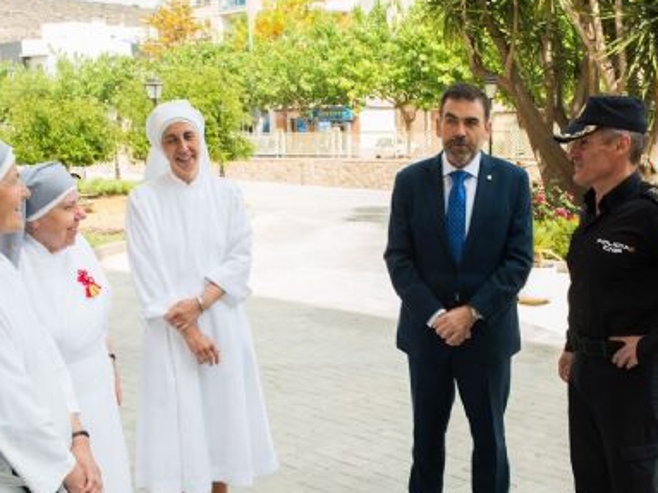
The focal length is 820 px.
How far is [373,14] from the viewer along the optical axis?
111 ft

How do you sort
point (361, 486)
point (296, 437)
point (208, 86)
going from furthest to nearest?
point (208, 86), point (296, 437), point (361, 486)

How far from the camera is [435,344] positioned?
3.65 metres

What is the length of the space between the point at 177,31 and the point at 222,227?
48525mm

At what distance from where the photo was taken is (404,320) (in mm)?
3770

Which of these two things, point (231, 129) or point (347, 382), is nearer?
point (347, 382)

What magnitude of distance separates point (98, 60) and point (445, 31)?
112ft

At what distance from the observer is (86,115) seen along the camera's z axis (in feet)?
64.9

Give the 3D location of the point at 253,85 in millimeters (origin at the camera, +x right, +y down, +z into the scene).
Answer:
(-3275, -7075, 36964)

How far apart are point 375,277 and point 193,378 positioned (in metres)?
7.44

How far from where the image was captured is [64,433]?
2430 millimetres

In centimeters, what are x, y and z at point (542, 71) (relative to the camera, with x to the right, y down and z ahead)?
(376, -309, 1442)

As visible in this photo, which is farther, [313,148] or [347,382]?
[313,148]

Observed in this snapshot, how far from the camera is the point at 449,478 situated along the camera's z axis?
14.7ft

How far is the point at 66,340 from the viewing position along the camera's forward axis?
3.00 metres

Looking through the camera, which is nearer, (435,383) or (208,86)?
(435,383)

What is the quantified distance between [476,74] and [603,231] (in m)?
11.1

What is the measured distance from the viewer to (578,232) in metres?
3.09

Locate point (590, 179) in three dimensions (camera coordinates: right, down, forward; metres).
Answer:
(0.95, -0.25, 2.95)

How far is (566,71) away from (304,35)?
78.6ft

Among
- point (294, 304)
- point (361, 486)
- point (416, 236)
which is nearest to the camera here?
point (416, 236)

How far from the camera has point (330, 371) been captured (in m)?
6.70

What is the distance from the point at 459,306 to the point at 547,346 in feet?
13.3
